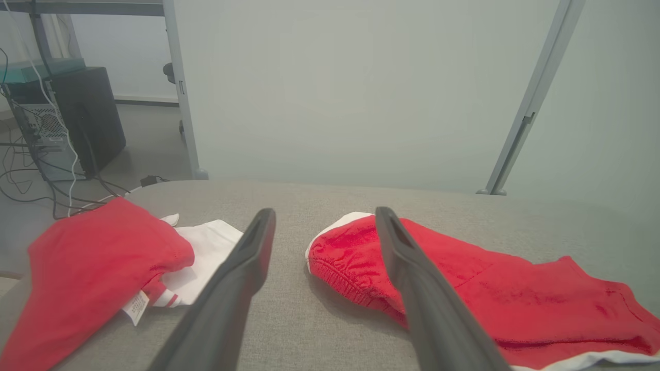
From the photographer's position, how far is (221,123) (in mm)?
748

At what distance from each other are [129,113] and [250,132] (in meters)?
2.326

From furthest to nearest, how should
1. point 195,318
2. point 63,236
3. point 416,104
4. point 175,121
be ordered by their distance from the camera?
point 175,121 → point 416,104 → point 63,236 → point 195,318

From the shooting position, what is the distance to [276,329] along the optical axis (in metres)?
0.237

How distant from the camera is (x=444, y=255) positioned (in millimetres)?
278

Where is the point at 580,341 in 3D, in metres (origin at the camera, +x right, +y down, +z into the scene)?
(0.246, 0.143, 0.234)

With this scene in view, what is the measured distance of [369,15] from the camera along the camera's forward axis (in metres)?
0.617

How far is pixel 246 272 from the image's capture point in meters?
0.076

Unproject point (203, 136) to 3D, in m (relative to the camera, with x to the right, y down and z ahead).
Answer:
(-0.389, -0.184, 0.768)

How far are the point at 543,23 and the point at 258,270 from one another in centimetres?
93.1

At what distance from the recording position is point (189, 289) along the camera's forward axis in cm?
26.0

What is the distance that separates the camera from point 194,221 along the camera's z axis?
14.69 inches

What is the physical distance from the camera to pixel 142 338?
0.724 ft

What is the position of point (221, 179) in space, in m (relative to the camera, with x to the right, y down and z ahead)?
(-0.364, -0.059, 0.843)

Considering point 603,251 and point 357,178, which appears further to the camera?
point 357,178

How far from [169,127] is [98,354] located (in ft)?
7.376

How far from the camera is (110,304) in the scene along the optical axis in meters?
0.215

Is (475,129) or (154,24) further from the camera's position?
(154,24)

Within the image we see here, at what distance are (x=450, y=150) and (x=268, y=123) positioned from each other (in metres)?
0.571

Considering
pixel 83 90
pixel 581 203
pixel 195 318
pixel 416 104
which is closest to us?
pixel 195 318

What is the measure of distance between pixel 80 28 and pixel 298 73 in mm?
3023

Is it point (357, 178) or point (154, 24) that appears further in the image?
point (154, 24)

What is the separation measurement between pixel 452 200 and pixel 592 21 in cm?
67.5
